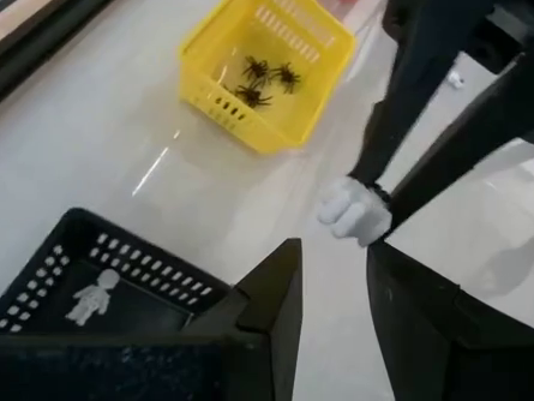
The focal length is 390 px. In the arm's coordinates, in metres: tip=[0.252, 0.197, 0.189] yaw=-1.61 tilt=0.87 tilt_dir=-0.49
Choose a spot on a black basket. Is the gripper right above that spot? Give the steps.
Black basket: at (166, 291)
Spot straight below the gripper: (187, 314)
Gap right in the picture ≈ -0.018 m
Gap up in the picture ≈ 0.012 m
Picture right, in the arm's axes = (cos(yaw), sin(yaw)) = (cos(-1.61), sin(-1.61)) = (-0.039, -0.999)
Picture up, in the arm's axes = (-sin(yaw), cos(yaw)) = (0.999, -0.039)
Move = gap right * picture right + gap up * picture up = -0.018 * (-0.039, -0.999) + 0.012 * (0.999, -0.039) = (0.013, 0.018) m
New position = tip + move = (0.252, 0.197) + (0.013, 0.018) = (0.265, 0.215) m
Distance to move = sqrt(0.013^2 + 0.018^2) = 0.022 m
Lined up (within 0.02 m)? 0.022 >= 0.02, so no
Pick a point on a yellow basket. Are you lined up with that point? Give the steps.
Yellow basket: at (269, 24)
Spot straight below the gripper: (187, 314)
Gap right in the picture ≈ 0.044 m
Gap up in the picture ≈ 0.274 m
Picture right, in the arm's axes = (cos(yaw), sin(yaw)) = (cos(-1.61), sin(-1.61)) = (-0.039, -0.999)
Picture up, in the arm's axes = (-sin(yaw), cos(yaw)) = (0.999, -0.039)
Move = gap right * picture right + gap up * picture up = 0.044 * (-0.039, -0.999) + 0.274 * (0.999, -0.039) = (0.272, -0.055) m
New position = tip + move = (0.252, 0.197) + (0.272, -0.055) = (0.524, 0.142) m
Distance to move = sqrt(0.272^2 + (-0.055)^2) = 0.278 m
Lined up (within 0.02 m)? 0.278 >= 0.02, so no
